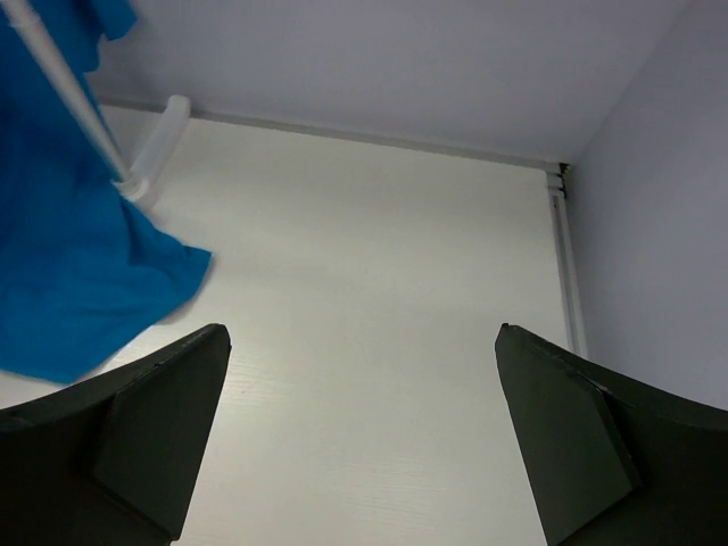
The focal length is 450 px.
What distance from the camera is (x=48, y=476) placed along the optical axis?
0.066 meters

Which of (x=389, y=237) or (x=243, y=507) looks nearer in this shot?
(x=243, y=507)

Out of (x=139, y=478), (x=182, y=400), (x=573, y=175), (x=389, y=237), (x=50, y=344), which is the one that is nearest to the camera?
(x=139, y=478)

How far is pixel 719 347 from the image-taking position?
0.402m

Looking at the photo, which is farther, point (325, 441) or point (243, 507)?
point (325, 441)

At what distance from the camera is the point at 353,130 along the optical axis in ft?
2.388

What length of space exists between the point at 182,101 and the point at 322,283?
37.3 cm

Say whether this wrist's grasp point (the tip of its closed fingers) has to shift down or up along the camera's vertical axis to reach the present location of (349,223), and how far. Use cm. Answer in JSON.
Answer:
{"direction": "up", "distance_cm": 8.7}

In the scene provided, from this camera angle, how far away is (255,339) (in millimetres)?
533

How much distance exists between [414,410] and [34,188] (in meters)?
0.536

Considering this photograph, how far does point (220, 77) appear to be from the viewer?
2.200ft

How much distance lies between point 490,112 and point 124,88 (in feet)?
1.883

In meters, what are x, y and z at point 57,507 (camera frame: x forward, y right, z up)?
(0.068, -0.046, -0.036)

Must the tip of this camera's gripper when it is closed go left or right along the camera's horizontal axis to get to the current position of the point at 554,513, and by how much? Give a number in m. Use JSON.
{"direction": "right", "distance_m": 0.046}

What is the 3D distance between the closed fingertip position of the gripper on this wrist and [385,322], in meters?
0.414

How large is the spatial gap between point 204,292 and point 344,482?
0.278m

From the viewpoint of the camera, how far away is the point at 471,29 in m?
0.565

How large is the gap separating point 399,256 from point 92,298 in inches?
14.92

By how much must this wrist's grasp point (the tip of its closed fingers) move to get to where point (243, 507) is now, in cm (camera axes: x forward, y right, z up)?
(29.5, -11.6, -21.6)

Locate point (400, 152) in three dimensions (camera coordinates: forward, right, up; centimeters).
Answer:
(70.5, 6.4, 18.6)

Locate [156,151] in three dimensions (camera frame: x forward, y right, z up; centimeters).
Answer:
(64.0, -29.2, 17.1)

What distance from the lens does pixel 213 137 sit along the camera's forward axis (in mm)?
687

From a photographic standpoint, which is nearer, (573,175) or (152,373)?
(152,373)

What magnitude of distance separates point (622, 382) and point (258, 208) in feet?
1.906

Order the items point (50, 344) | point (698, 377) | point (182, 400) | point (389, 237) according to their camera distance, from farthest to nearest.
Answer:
point (389, 237), point (50, 344), point (698, 377), point (182, 400)

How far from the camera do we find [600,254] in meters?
0.614

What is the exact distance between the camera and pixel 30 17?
393mm
